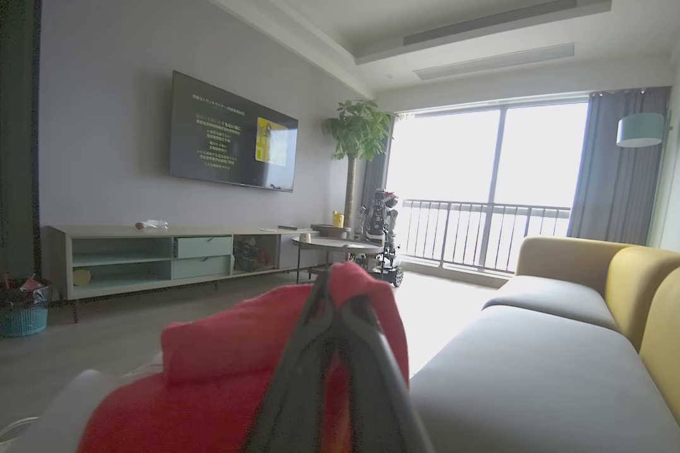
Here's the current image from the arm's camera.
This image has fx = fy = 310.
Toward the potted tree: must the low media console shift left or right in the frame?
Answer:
right
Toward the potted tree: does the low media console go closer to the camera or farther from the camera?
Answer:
farther
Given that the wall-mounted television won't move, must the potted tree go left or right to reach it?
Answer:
left
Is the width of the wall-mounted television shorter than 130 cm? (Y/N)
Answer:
Y
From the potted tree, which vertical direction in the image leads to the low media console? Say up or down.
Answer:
down
